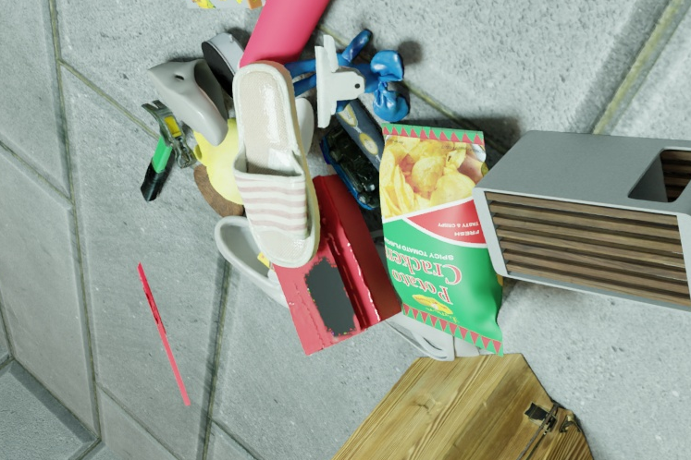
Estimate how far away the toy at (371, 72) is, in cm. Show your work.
Endpoints: (286, 66), (407, 101)
True size ≈ 15.2 cm
Size in pixels = sqrt((407 - 286)^2 + (101 - 66)^2) = 126 px
Focal length ≈ 850 px
Distance = focal length * true size / size in pixels = 850 * 15.2 / 126 = 102.5 cm
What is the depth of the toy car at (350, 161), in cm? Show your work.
Endpoints: (324, 132), (379, 204)
True size ≈ 11.9 cm
Size in pixels = sqrt((379 - 324)^2 + (204 - 132)^2) = 91 px
Distance = focal length * true size / size in pixels = 850 * 11.9 / 91 = 111.2 cm
